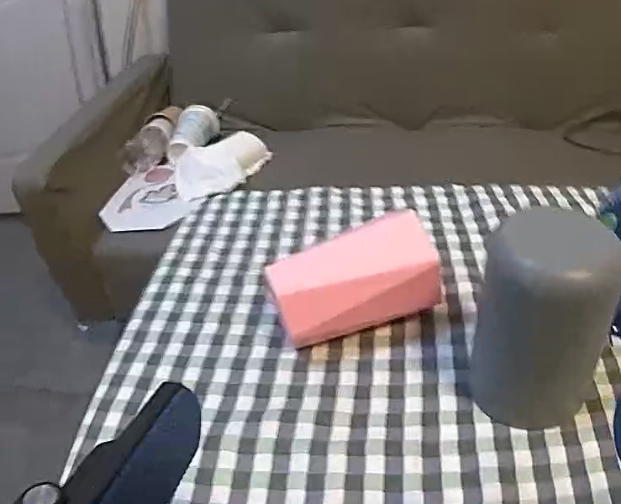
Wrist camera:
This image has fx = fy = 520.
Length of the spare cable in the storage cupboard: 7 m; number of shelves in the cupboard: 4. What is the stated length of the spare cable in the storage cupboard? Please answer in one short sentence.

The stated length of the spare cable is 7 m.

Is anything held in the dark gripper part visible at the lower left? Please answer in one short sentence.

No, nothing appears to be held by it.

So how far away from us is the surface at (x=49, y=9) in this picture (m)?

1.219

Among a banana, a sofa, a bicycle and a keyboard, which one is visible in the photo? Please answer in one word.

Sofa

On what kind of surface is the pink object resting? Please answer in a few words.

A checked tablecloth

